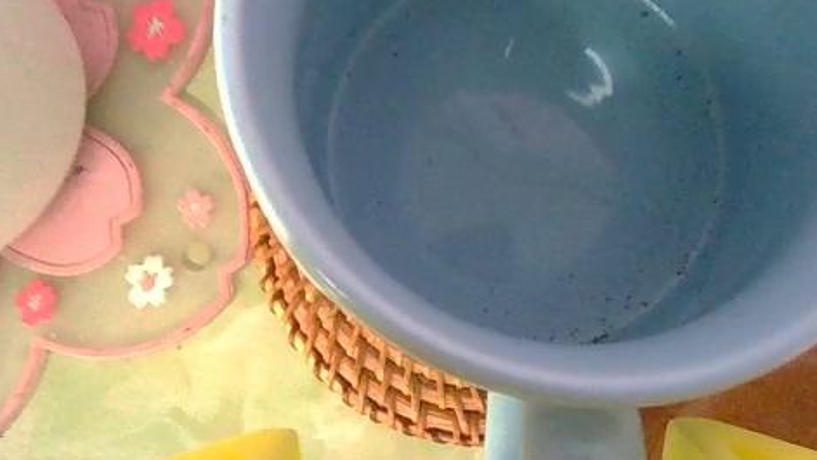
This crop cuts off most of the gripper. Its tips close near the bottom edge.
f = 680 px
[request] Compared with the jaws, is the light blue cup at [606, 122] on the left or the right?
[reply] Right.
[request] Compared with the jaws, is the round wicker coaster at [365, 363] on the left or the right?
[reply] Left.
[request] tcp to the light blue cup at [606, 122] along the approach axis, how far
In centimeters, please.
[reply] Approximately 5.3 cm.
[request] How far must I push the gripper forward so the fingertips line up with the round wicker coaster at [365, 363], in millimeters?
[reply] Approximately 57 mm.
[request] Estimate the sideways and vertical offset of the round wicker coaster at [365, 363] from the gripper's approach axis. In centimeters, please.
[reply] Left by 2.7 cm and down by 3.1 cm.
